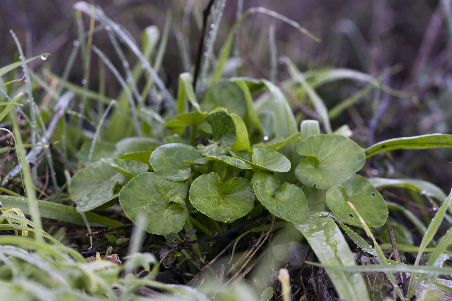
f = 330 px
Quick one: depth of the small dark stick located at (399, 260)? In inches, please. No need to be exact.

6 inches

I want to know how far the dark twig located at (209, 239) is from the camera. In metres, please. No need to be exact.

0.14 metres

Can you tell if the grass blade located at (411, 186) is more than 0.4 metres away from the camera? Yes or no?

no

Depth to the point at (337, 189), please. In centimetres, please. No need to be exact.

14 centimetres

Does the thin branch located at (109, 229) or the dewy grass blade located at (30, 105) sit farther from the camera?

the dewy grass blade

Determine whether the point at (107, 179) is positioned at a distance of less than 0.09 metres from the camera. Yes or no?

no

